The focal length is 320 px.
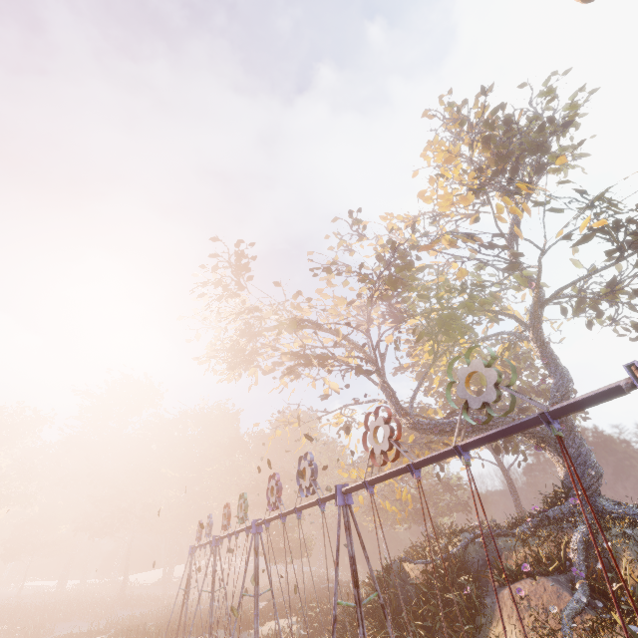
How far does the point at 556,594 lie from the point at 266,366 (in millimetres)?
24895

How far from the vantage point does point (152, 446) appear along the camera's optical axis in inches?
2783

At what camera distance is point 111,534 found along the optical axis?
54.4 metres

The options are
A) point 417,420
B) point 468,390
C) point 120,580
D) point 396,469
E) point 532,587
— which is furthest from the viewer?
point 120,580

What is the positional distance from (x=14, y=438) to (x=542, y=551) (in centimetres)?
7450

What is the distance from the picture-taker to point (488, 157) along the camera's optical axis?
2273cm

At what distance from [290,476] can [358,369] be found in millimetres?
39776

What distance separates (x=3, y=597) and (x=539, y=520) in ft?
259

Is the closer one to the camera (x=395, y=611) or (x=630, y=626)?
(x=630, y=626)

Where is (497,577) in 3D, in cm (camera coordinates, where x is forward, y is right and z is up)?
(1234, 692, -1001)

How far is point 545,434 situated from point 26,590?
104860mm

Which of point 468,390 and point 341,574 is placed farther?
point 341,574

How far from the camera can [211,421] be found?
7356 centimetres

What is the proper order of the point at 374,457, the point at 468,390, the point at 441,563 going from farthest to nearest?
the point at 441,563 → the point at 374,457 → the point at 468,390

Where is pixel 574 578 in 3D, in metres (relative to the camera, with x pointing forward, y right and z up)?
(11.27, 9.04, -9.18)

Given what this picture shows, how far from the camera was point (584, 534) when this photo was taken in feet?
42.5

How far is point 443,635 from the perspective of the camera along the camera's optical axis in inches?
463

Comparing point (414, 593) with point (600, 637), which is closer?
point (600, 637)

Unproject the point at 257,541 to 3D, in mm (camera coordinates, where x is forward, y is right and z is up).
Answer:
(11141, -2141, -7781)

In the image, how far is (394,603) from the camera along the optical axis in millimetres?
13336

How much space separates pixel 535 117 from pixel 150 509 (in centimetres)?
7224

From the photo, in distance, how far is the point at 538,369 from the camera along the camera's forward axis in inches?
1539

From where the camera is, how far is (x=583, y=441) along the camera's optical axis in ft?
54.4
